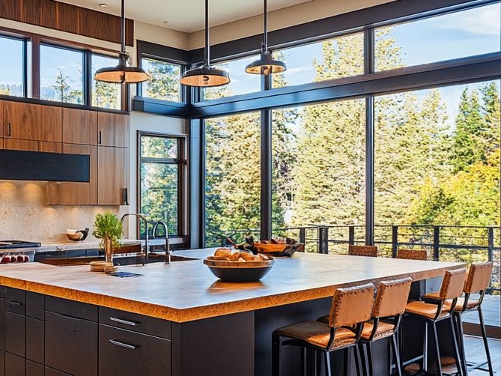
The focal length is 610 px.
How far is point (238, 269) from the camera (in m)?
3.383
